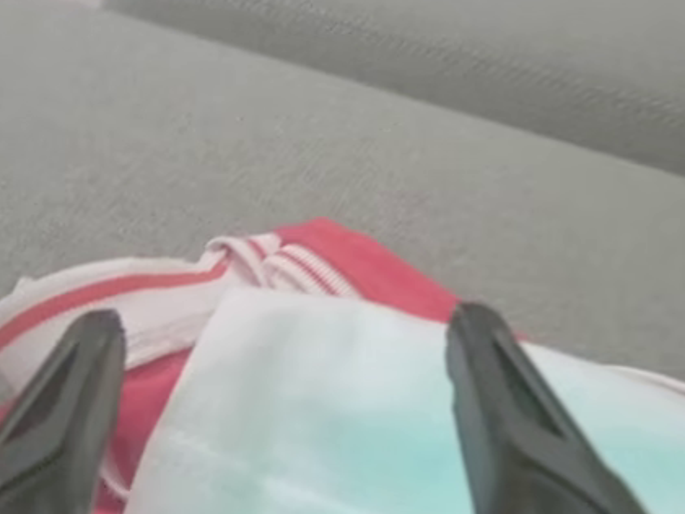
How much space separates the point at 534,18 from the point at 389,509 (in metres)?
0.47

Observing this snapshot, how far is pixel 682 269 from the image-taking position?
0.925 ft

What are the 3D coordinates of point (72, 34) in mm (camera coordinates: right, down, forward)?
(-124, -102, 360)

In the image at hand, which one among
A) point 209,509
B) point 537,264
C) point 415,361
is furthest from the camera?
point 537,264

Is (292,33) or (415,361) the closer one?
(415,361)

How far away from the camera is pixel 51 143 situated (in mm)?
275

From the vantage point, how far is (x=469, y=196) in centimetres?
29.7

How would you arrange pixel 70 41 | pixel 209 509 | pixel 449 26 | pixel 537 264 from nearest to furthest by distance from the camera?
1. pixel 209 509
2. pixel 537 264
3. pixel 70 41
4. pixel 449 26

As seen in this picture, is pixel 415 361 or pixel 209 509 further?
pixel 415 361

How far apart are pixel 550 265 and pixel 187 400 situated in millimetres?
165

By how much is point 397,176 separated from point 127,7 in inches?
14.01

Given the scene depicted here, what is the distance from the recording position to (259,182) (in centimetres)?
27.7

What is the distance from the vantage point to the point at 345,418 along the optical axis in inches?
5.23

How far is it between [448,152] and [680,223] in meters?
0.09

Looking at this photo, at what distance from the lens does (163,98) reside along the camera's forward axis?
0.32 m

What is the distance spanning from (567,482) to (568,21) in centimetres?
50.6

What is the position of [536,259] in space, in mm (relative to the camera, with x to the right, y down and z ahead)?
(62, 1, 267)

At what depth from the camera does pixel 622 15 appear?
1.798 ft

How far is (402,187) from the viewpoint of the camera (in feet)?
0.96

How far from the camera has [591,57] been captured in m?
0.52

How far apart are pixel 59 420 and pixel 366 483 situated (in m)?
0.06

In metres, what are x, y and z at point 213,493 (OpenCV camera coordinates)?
(-0.020, 0.037, 0.123)
